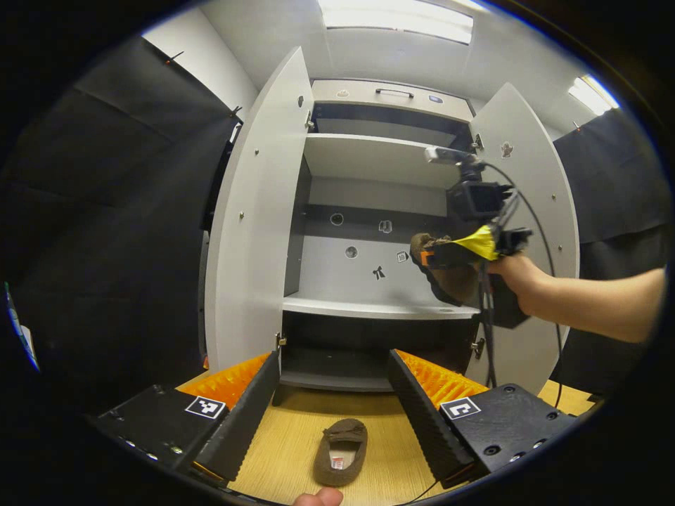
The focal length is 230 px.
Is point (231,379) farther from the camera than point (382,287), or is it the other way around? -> Given point (231,379) and point (382,287), the farther one from the lens is point (382,287).
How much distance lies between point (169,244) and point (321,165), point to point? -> Point (169,244) and point (321,165) are 68.7 cm apart.
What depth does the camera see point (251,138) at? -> Measured from the camera, point (251,138) is 23.1 cm away.
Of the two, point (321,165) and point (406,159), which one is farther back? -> Comparing point (321,165) with point (406,159), the object at greater depth is point (321,165).
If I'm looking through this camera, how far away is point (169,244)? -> From the viewpoint of this photo, point (169,244) is 72.4 cm away.
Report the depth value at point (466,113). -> The distance from the camera to point (466,113) is 47.8 cm.
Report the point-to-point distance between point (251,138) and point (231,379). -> The distance of point (251,138) from point (231,379) is about 28.2 cm.
